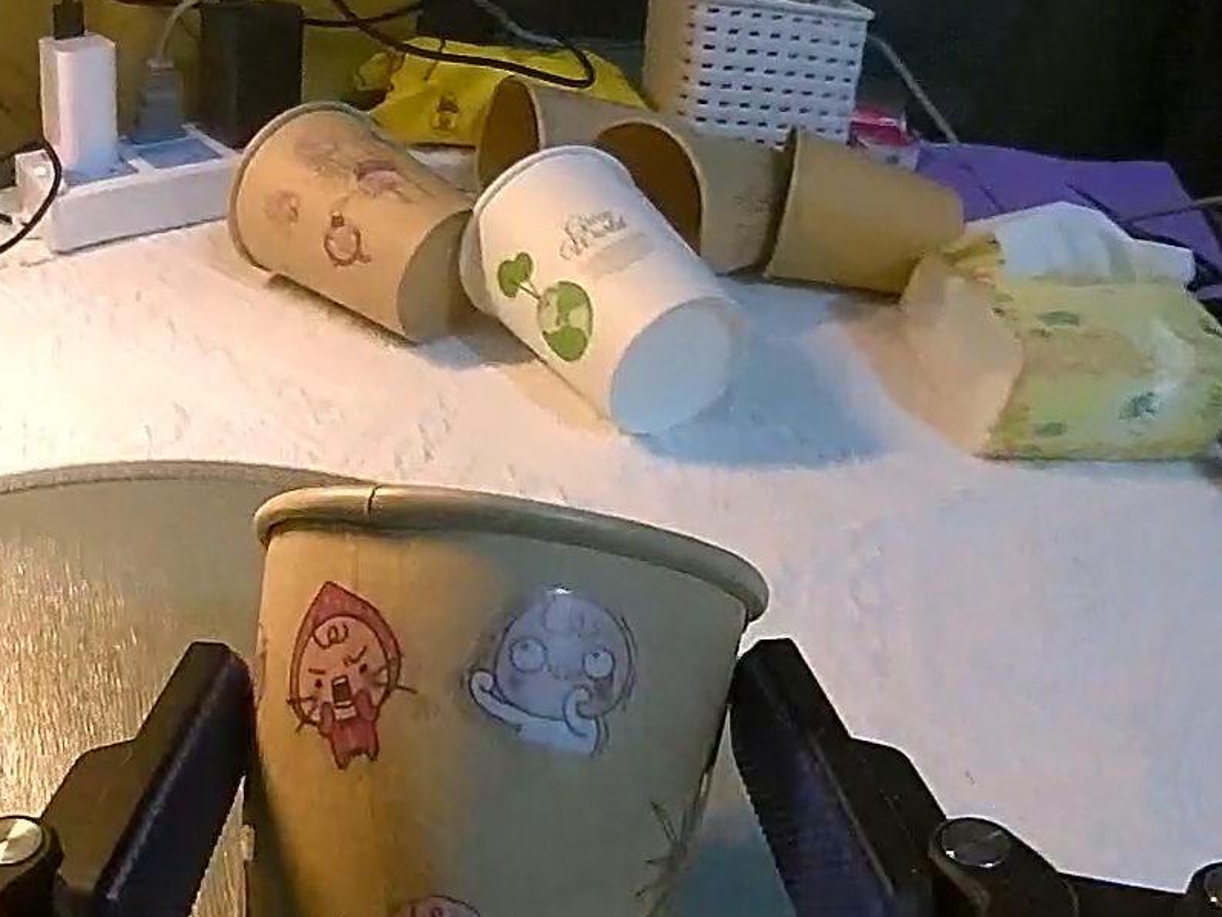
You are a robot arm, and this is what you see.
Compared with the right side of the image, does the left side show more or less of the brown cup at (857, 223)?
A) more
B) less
B
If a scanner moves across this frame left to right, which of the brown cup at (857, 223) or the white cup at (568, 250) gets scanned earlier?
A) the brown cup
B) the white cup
B
